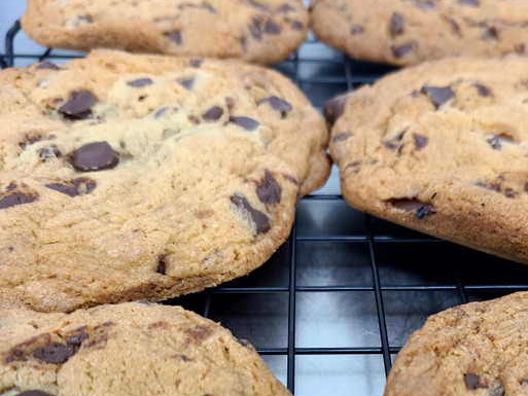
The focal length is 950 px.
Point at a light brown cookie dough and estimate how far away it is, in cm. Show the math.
Location: (167, 10)
Opposite edges: (29, 2), (307, 16)
Span in the image = √((307 - 29)² + (16 - 2)²) = 278 px
True span ≈ 8.5 cm
Depth = focal length × true span / span in the image = 950 × 8.5 / 278 = 29.0 cm
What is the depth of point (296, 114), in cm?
25.5
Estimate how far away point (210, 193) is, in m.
0.222
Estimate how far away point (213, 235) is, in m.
0.214
